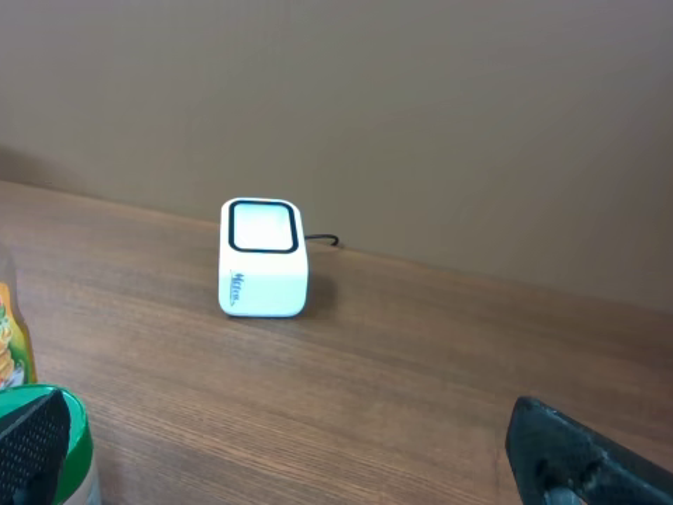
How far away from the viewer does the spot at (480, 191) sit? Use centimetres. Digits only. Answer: 58.7
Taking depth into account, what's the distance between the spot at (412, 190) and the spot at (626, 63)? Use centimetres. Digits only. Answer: 25.3
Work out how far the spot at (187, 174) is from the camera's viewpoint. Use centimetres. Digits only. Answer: 65.4
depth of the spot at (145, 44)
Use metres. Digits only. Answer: 0.586
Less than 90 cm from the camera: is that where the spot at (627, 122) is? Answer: yep
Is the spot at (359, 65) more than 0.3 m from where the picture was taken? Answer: yep
